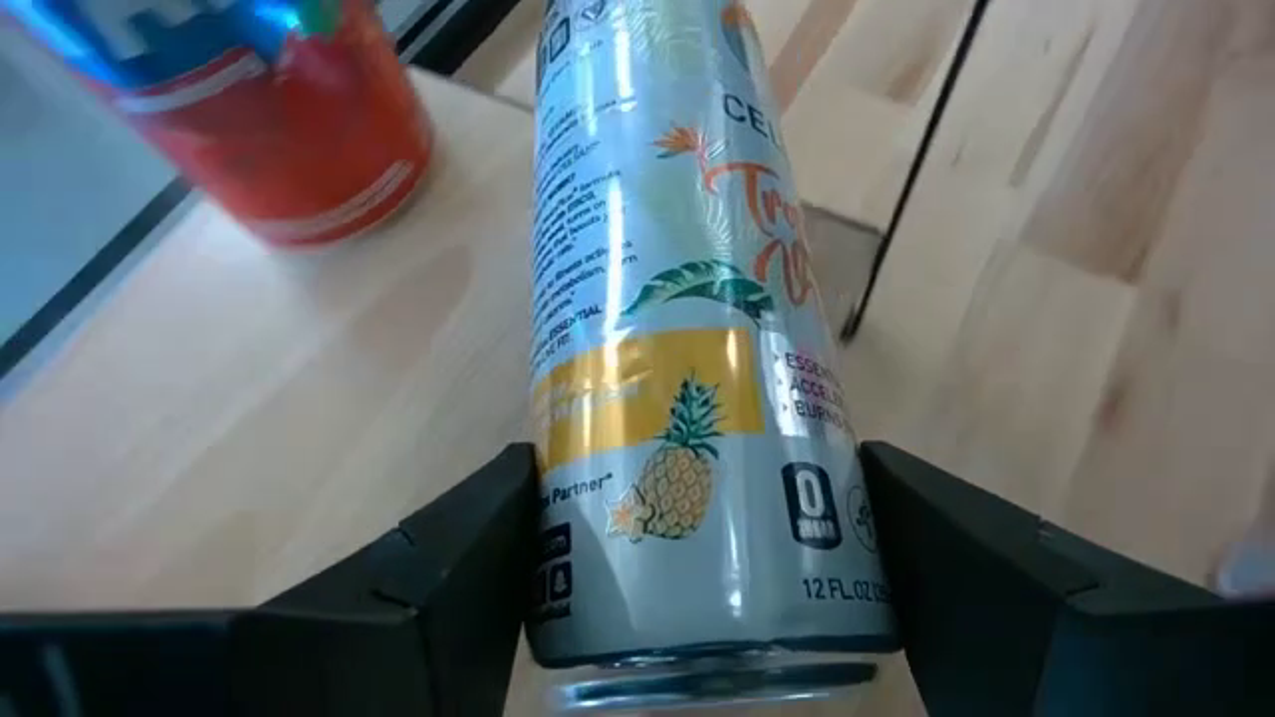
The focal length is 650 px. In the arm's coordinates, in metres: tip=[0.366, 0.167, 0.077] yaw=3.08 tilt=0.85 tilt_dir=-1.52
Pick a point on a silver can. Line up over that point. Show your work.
Silver can: at (710, 590)
Spot straight below the gripper: (701, 476)
Gap right in the picture: about 0.001 m
Gap up in the picture: about -0.023 m
Picture right, in the arm's axes = (cos(yaw), sin(yaw)) = (cos(3.08), sin(3.08)) = (-0.998, 0.062)
Picture up, in the arm's axes = (-sin(yaw), cos(yaw)) = (-0.062, -0.998)
Move = gap right * picture right + gap up * picture up = 0.001 * (-0.998, 0.062) + (-0.023) * (-0.062, -0.998) = (0.000, 0.023) m
Target = tip + move = (0.366, 0.167) + (0.000, 0.023) = (0.366, 0.190) m
Length of the move = sqrt(0.000^2 + 0.023^2) = 0.023 m
Lined up before the move (within 0.02 m)? 0.023 >= 0.02, so no
